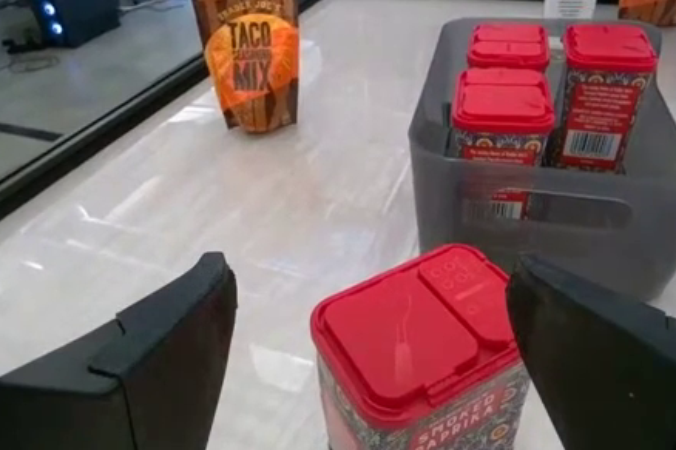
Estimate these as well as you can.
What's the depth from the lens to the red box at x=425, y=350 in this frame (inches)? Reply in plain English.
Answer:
The red box at x=425, y=350 lies at roughly 5 in from the camera.
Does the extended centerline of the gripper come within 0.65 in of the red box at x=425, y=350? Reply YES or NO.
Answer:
NO
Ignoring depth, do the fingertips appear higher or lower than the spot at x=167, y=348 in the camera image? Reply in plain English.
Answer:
The fingertips are higher in the camera image.
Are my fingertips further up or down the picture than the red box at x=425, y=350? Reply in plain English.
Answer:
The fingertips are further up in the picture.
